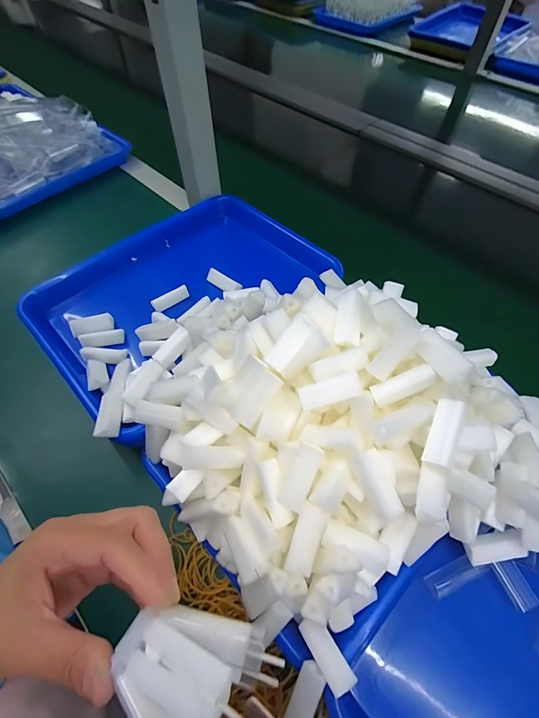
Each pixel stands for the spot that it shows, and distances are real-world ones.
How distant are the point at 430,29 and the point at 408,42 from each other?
18.7 cm

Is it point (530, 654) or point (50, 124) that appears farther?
point (50, 124)

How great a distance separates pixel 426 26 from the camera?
1150mm

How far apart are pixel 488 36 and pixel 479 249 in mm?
570

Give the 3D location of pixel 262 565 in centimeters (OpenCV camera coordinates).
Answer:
(-0.5, 13.7, 22.6)

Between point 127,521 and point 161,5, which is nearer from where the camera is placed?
point 127,521

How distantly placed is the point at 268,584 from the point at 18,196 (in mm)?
690

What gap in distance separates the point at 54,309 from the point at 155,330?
0.475 ft

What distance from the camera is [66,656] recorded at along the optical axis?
16.4cm

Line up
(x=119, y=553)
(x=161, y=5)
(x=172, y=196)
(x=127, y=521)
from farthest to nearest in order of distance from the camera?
1. (x=172, y=196)
2. (x=161, y=5)
3. (x=127, y=521)
4. (x=119, y=553)

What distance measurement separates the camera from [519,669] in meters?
0.261

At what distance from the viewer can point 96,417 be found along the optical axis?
1.050 feet

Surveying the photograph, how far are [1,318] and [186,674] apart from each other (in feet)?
2.462

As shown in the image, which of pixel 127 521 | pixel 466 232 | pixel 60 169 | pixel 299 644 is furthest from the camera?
pixel 466 232

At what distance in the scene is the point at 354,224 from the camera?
132.0cm

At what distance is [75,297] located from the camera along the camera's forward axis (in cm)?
43.9

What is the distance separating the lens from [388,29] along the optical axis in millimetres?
1191

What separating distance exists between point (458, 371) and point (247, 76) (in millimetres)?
1134

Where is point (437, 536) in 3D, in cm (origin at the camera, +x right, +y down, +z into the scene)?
(12.7, 13.5, 25.8)

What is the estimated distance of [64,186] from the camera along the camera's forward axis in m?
0.614

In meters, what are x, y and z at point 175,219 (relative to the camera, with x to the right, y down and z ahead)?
(-0.137, -0.204, 0.497)

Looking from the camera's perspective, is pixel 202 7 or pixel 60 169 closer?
pixel 60 169

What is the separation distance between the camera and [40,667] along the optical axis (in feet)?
0.532
